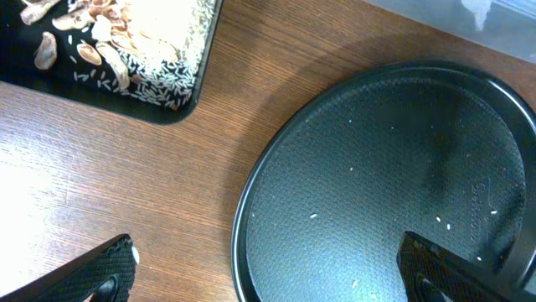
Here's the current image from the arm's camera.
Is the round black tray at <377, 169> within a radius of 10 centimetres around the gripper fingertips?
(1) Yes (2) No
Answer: (2)
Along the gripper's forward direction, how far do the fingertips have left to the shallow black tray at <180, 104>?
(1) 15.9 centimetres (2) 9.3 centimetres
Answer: (1)
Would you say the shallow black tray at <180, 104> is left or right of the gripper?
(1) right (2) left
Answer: (2)
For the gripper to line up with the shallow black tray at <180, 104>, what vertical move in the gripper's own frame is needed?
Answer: up: 0.5 centimetres
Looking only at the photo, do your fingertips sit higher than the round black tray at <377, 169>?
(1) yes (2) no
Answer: (2)
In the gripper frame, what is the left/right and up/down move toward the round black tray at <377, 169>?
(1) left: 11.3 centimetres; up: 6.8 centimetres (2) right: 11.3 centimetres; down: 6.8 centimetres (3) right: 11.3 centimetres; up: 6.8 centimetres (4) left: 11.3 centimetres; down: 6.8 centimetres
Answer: (2)
